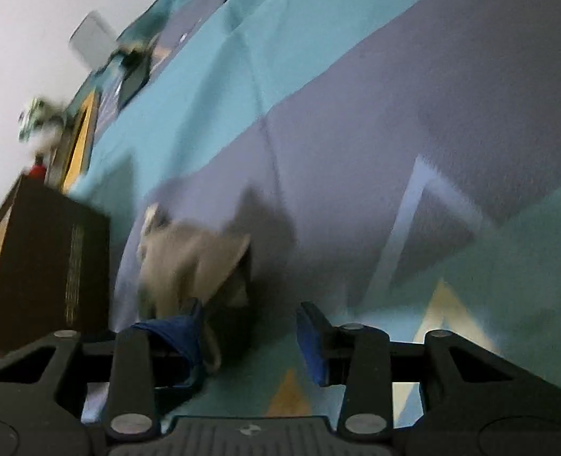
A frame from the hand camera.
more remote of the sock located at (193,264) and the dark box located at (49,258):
the dark box
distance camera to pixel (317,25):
277 mm
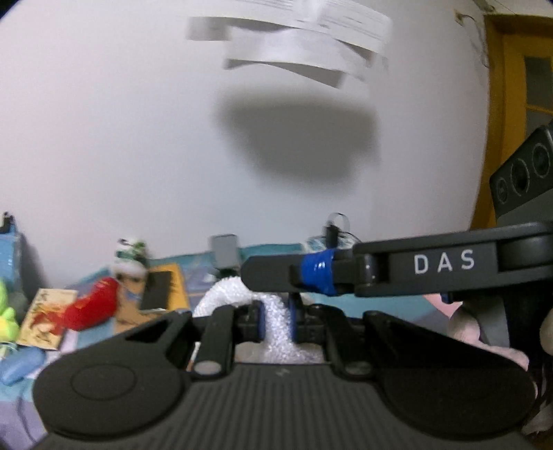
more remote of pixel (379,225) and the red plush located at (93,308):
pixel (379,225)
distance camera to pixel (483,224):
1194 mm
